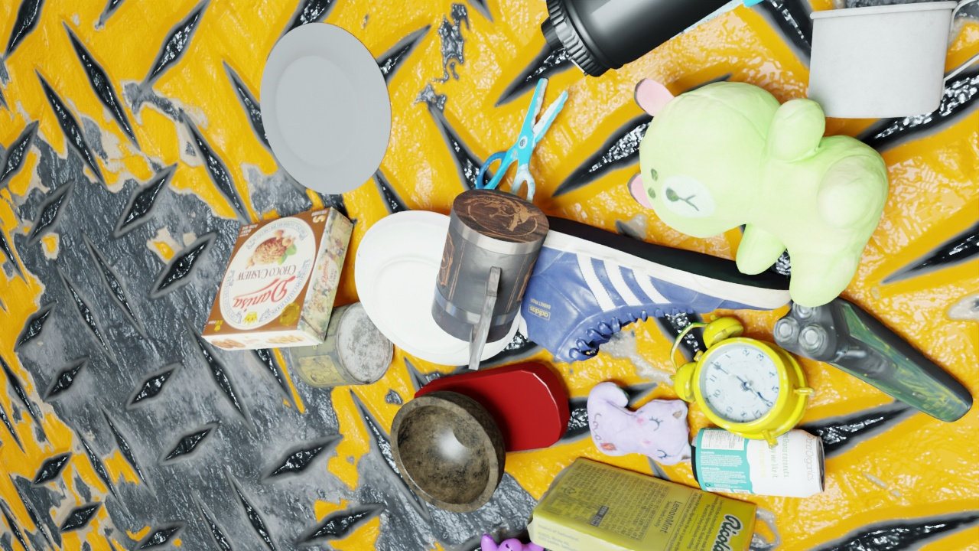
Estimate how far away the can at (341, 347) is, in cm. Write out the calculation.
Opposite edges: (308, 384), (377, 328)
True size parallel to the image plane ~ 9.8 cm
Size in the image = sqrt((377 - 308)**2 + (384 - 328)**2) = 89 px
Focal length ~ 700 px
Depth = focal length * true size / size in the image = 700 * 9.8 / 89 = 77.1 cm
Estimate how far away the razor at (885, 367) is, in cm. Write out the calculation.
Opposite edges: (782, 318), (972, 405)
True size parallel to the image plane ~ 15.9 cm
Size in the image = sqrt((972 - 782)**2 + (405 - 318)**2) = 209 px
Depth = focal length * true size / size in the image = 700 * 15.9 / 209 = 53.3 cm
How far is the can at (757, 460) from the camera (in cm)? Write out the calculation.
Opposite edges: (693, 462), (824, 463)
True size parallel to the image plane ~ 11.2 cm
Size in the image = sqrt((824 - 693)**2 + (463 - 462)**2) = 131 px
Depth = focal length * true size / size in the image = 700 * 11.2 / 131 = 59.8 cm
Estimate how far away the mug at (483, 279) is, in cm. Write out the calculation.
Opposite edges: (531, 202), (470, 368)
True size parallel to the image plane ~ 14.6 cm
Size in the image = sqrt((531 - 470)**2 + (368 - 202)**2) = 177 px
Depth = focal length * true size / size in the image = 700 * 14.6 / 177 = 57.7 cm
